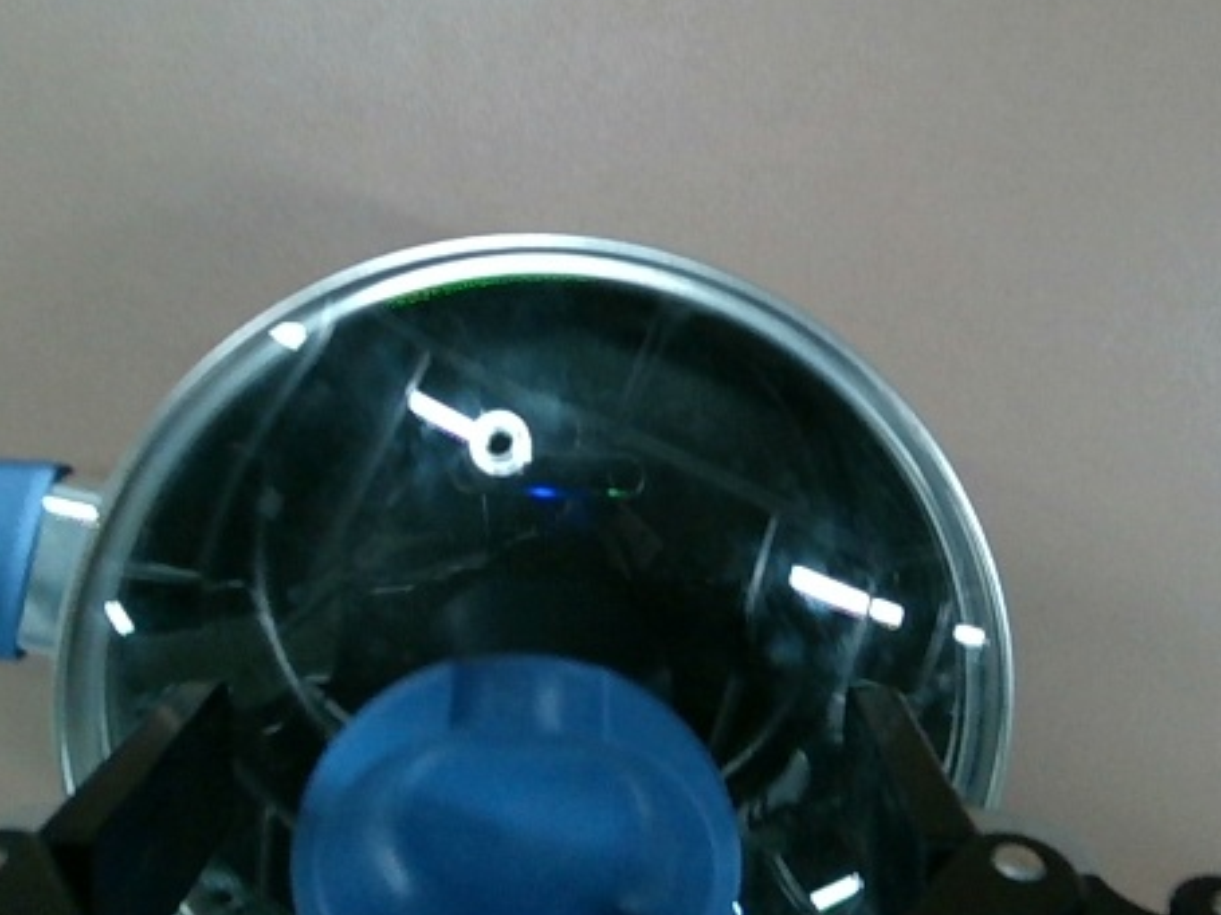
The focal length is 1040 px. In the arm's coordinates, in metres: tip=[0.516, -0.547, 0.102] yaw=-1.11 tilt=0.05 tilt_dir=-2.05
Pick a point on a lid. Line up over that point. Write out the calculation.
Lid: pixel (583, 449)
Going straight down, the gripper lands at: (541, 705)
Error right in the picture ~ 0.007 m
Error up in the picture ~ 0.037 m
Picture right, in the arm's axes = (cos(yaw), sin(yaw)) = (cos(-1.11), sin(-1.11)) = (0.445, -0.896)
Picture up, in the arm's axes = (-sin(yaw), cos(yaw)) = (0.896, 0.445)
Move = error right * picture right + error up * picture up = 0.007 * (0.445, -0.896) + 0.037 * (0.896, 0.445) = (0.036, 0.010) m
Target = tip + move = (0.516, -0.547) + (0.036, 0.010) = (0.552, -0.537) m
Length of the move = sqrt(0.036**2 + 0.010**2) = 0.037 m
Already lined up (within 0.02 m)? 0.037 >= 0.02, so no
